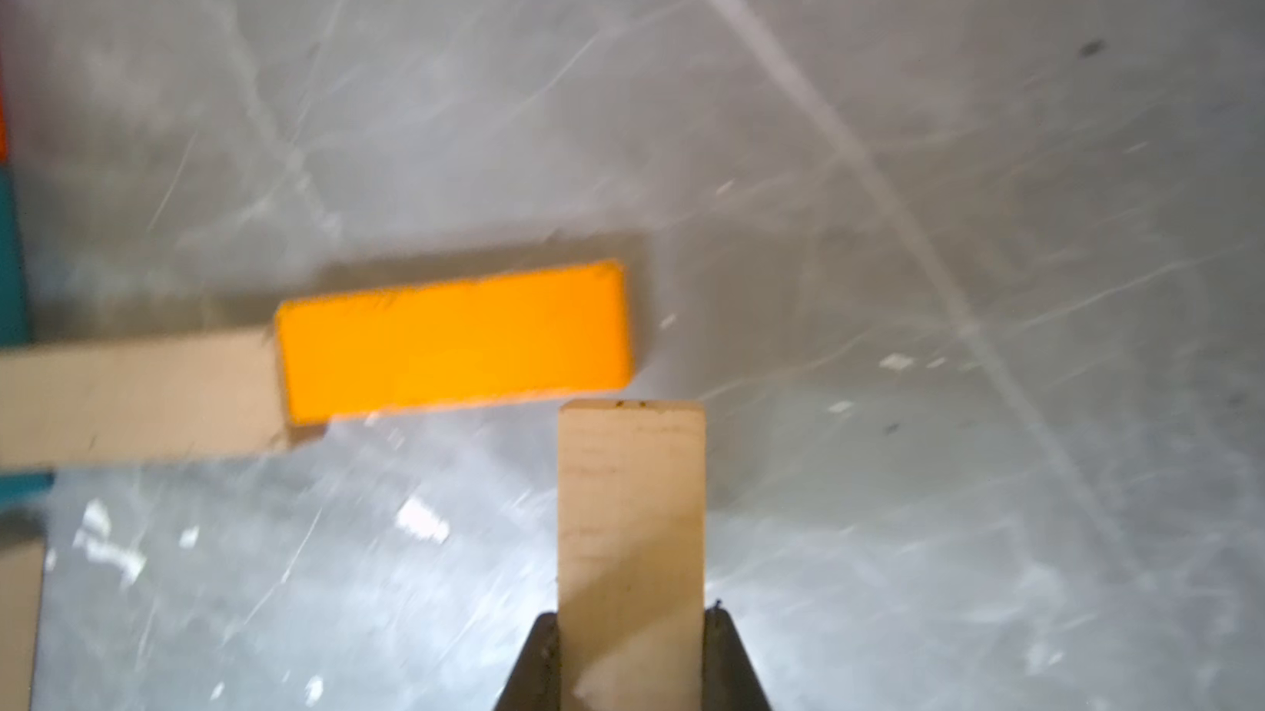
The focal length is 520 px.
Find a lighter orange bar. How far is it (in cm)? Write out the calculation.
Pixel: (506, 337)
Endpoints: (283, 366), (627, 323)
Span in pixels = sqrt((627 - 283)^2 + (366 - 323)^2) = 347 px
True span ≈ 8.8 cm
Depth = focal length * true span / span in pixels = 520 * 8.8 / 347 = 13.2 cm
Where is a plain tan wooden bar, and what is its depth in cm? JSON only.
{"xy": [162, 398], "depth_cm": 13.6}
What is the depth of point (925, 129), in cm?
12.7
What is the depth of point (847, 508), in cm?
13.4
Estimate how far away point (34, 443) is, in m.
0.14
